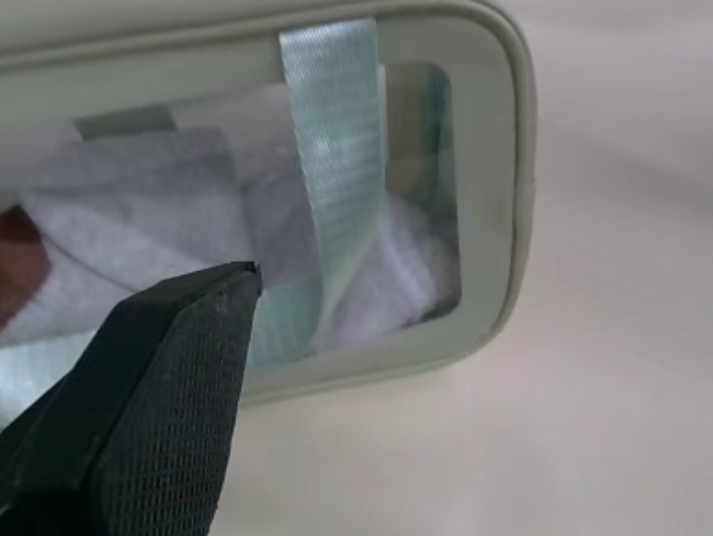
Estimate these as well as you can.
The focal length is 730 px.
point (x=446, y=183) further than 9.8 centimetres from cam
Reply YES or NO. Answer: YES
From the camera, how far is point (x=212, y=492)? A rough figure will do. Say it as you would aloud. Answer: nine centimetres
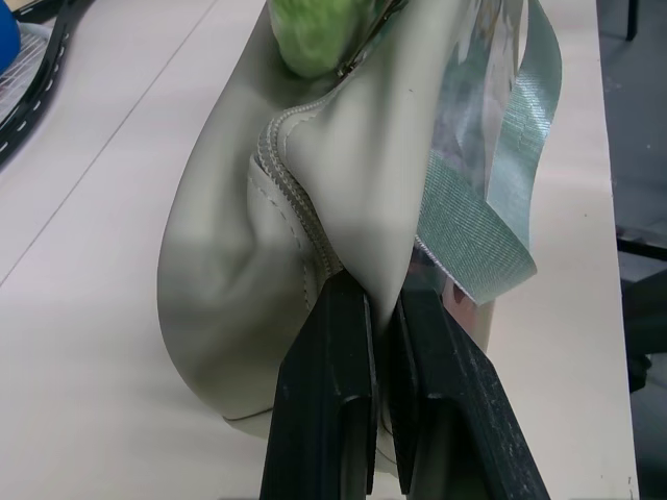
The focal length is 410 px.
point (x=183, y=369) further than 4 centimetres from cam
Reply YES or NO. Answer: YES
From the camera, how far is point (x=380, y=183)? A rough figure will do. Say it as you would aloud. Answer: eight centimetres
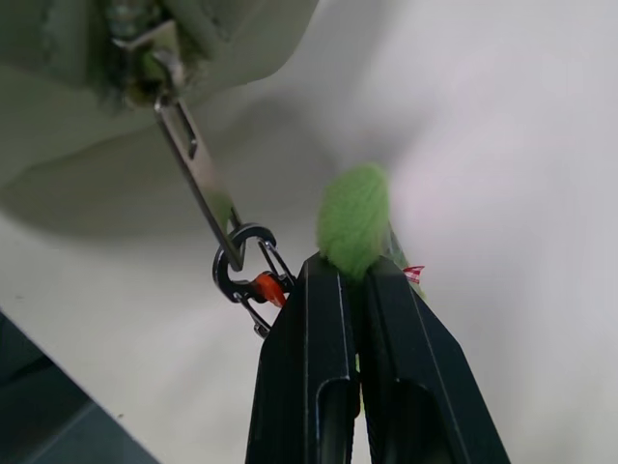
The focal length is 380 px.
point (x=369, y=38) further than 7.9 centimetres from cam
Reply YES or NO. Answer: YES
From the camera, how far is point (x=407, y=200)? A rough figure will do. Say it as you would aloud. Answer: fifteen centimetres
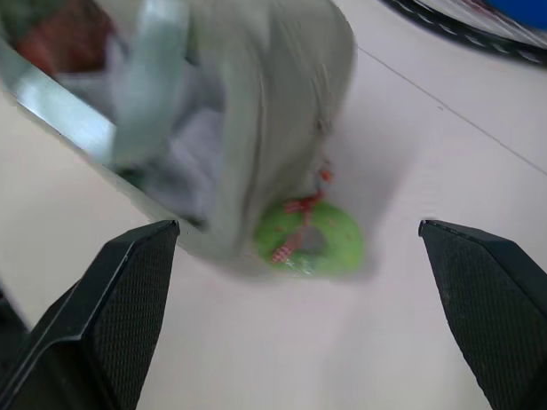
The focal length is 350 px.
point (x=484, y=338) further than 3 centimetres from cam
Reply YES or NO. Answer: YES
From the camera, how far is point (x=128, y=354)? A rough figure will do. Say it as you would aloud. Answer: seven centimetres
